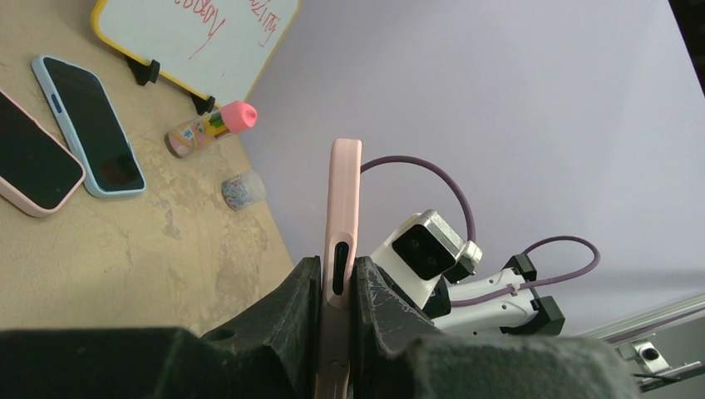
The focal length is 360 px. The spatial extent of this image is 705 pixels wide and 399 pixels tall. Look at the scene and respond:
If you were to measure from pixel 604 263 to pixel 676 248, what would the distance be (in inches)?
5.61

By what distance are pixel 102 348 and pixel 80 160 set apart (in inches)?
15.79

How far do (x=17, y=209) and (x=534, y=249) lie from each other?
0.827m

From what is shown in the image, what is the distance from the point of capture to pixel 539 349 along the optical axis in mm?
32

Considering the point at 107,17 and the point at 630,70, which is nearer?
the point at 107,17

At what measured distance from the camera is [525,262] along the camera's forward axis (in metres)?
0.462

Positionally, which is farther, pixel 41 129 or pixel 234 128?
pixel 234 128

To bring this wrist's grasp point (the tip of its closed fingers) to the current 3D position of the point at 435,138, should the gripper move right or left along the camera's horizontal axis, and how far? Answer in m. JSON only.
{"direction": "right", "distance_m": 0.176}

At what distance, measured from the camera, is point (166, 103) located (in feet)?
1.819

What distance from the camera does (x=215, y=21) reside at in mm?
563

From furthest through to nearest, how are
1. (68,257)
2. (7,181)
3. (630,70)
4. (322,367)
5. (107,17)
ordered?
(630,70) > (107,17) > (68,257) > (7,181) > (322,367)

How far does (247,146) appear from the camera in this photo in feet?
2.699

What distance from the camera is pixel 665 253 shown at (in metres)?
0.743

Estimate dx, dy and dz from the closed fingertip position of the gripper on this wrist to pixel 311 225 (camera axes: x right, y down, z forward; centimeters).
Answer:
(-9.9, 2.7, 67.4)

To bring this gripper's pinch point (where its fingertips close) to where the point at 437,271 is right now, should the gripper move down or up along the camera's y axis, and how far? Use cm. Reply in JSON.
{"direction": "down", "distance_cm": 2.6}

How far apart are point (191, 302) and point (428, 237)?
321 mm

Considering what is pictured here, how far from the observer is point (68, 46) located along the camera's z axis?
40.2 cm

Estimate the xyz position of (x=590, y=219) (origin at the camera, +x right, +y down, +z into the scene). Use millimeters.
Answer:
(496, 34, 754)

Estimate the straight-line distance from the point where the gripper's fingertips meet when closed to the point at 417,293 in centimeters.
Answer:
14.8

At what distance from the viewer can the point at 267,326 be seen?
77mm

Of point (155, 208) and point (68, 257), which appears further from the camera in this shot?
point (155, 208)

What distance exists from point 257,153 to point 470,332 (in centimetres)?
60.2

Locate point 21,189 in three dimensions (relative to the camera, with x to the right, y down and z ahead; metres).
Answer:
(-0.263, -0.010, 0.276)

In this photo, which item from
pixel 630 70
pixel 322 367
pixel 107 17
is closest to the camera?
pixel 322 367

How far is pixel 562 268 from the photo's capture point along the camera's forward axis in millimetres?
769

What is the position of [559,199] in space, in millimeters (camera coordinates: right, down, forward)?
(431, -7, 758)

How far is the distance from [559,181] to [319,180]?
0.517 meters
